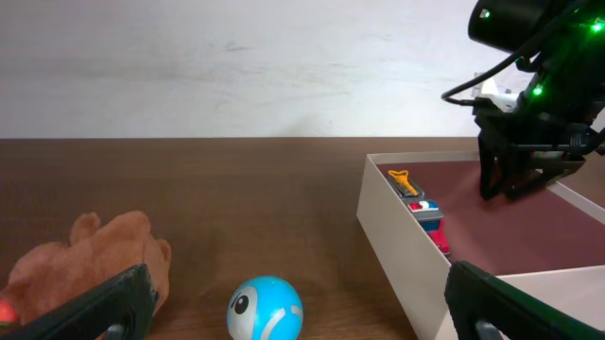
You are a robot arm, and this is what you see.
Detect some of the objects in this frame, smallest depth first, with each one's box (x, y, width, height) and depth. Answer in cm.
- blue ball: [227, 276, 76, 64]; 21.9 cm
- brown plush toy: [0, 212, 171, 113]; 22.2 cm
- white box: [357, 152, 248, 188]; 26.6 cm
- toy car: [388, 170, 62, 87]; 31.1 cm
- yellow plastic toy: [388, 170, 30, 26]; 35.6 cm

